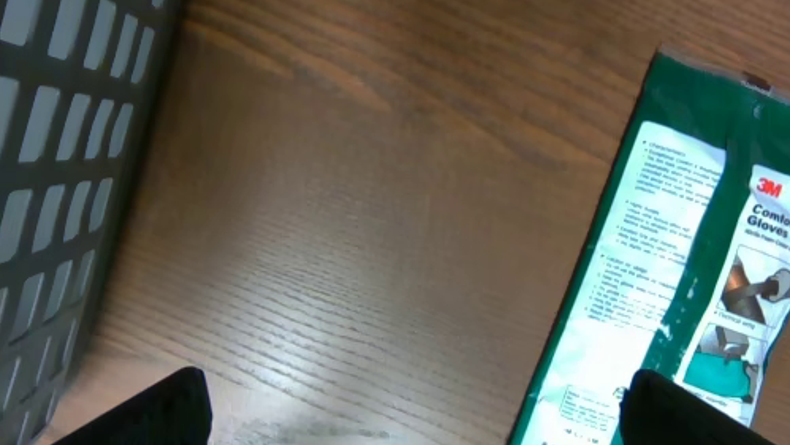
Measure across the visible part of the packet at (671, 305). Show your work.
Actual size ~ 12.3 cm
Edge pixels: (574, 269), (772, 344)
Size in the image = sqrt((772 - 574)**2 + (344 - 269)**2) = 212 px
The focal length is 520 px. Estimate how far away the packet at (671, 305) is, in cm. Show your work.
Depth = focal length * actual size / size in the image = 520 * 12.3 / 212 = 30.2 cm
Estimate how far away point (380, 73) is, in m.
0.29
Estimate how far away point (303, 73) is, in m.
0.29
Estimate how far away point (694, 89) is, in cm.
29.3
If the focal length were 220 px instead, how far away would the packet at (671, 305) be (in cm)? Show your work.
Depth = focal length * actual size / size in the image = 220 * 12.3 / 212 = 12.8 cm
